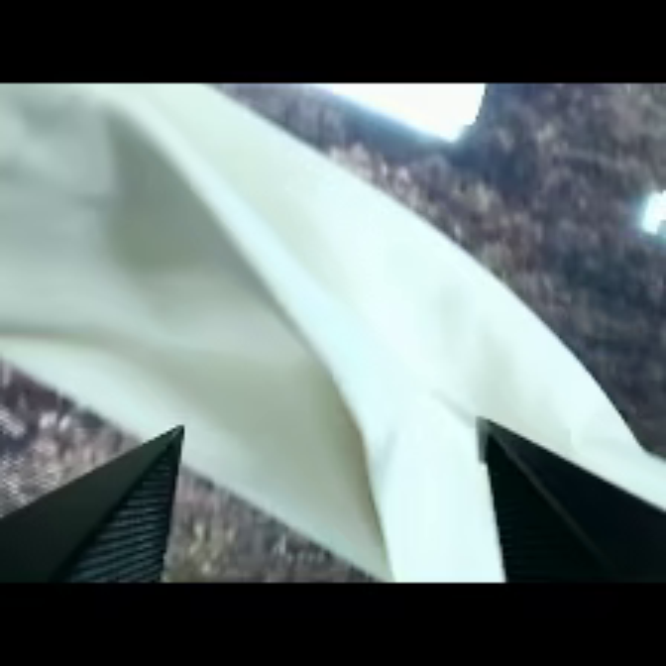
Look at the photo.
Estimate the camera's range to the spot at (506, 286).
Roughly 282 mm.
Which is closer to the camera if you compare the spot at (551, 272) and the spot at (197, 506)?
The spot at (197, 506).
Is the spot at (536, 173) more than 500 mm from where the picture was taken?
No.
